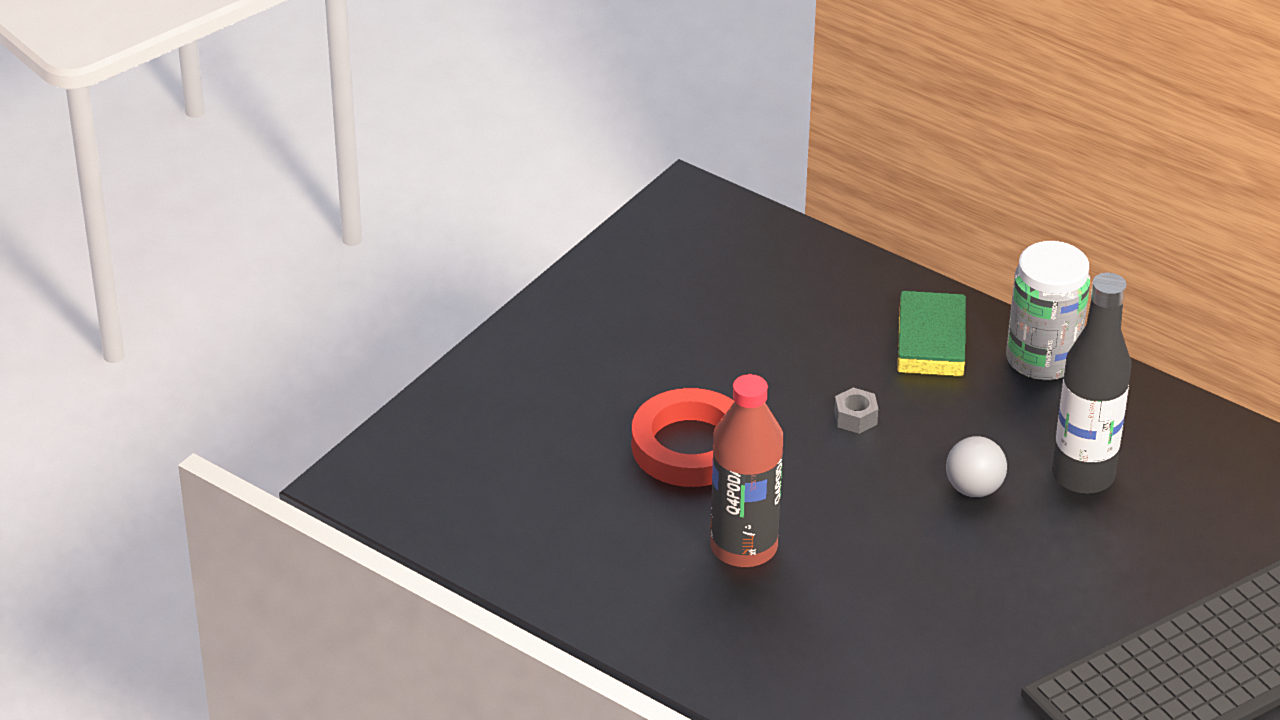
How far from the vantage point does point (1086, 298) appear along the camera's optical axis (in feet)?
9.754

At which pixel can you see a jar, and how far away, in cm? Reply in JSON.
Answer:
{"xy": [1047, 308], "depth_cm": 295.6}

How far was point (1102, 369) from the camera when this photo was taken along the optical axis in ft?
9.202

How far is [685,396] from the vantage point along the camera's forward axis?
2.964 metres

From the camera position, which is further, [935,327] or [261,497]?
[935,327]

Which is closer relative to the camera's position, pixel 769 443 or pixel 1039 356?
pixel 769 443

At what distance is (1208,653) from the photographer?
8.920ft

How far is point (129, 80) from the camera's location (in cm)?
444.8

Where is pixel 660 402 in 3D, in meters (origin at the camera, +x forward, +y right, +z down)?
(2.957, 0.020, 0.041)

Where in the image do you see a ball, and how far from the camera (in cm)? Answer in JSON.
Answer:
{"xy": [976, 466], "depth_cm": 285.6}

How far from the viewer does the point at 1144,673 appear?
8.857 feet

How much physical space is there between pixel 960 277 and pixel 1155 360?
0.253 m

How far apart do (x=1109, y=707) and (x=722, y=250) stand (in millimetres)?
727

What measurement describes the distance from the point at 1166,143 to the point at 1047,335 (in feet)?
1.227

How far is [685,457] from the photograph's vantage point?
114.09 inches

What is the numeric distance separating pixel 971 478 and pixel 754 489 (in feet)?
0.749

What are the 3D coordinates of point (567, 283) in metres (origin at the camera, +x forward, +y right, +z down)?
(3.131, -0.074, -0.078)

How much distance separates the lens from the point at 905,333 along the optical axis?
3037 mm

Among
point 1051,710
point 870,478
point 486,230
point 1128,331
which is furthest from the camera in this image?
point 486,230
